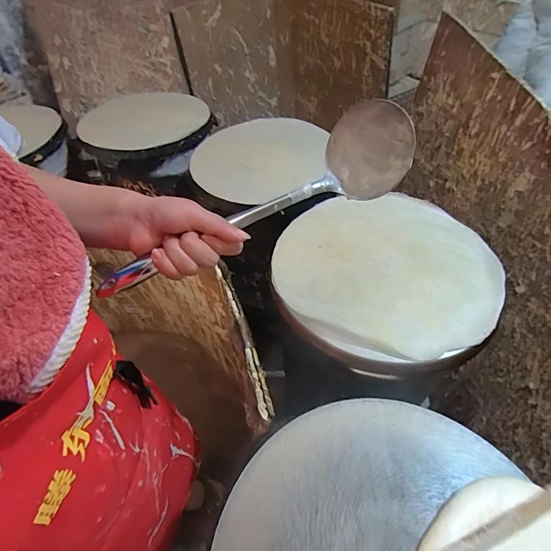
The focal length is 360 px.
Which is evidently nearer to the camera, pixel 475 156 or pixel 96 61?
pixel 475 156

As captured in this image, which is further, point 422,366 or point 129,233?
point 422,366

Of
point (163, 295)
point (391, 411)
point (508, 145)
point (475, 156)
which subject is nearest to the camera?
point (391, 411)

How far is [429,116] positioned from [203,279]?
40.31 inches

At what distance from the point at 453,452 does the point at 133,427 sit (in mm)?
390

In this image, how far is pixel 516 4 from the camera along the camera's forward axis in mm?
2010

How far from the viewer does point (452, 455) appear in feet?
1.428

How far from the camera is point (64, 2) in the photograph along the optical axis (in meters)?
1.598

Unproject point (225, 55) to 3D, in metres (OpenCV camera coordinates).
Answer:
(-0.264, -1.156, 1.857)

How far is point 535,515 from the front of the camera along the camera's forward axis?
1.264 ft

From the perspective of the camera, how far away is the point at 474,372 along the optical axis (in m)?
0.952

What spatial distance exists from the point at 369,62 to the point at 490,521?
1.836m

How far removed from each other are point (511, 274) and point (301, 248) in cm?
49.5

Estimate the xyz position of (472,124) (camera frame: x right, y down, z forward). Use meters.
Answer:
(0.554, -0.425, 1.007)

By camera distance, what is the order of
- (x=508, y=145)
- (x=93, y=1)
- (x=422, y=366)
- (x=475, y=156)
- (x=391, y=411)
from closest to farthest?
(x=391, y=411)
(x=422, y=366)
(x=508, y=145)
(x=475, y=156)
(x=93, y=1)

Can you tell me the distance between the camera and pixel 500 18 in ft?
6.432

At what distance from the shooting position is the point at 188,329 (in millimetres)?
1474

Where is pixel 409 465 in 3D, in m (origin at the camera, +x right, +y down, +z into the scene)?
(0.157, 0.223, 0.426)

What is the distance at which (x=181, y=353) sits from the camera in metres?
1.532

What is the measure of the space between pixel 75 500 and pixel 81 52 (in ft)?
6.513

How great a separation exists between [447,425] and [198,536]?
98.0 cm

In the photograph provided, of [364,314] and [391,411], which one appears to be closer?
[391,411]

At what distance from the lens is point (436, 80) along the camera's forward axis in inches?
50.21
